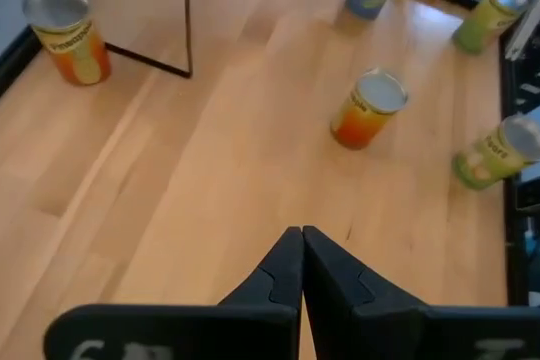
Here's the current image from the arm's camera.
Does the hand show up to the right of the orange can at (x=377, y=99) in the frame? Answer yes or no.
no

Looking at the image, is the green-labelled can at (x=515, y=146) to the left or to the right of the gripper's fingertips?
right

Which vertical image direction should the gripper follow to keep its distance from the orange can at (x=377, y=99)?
down

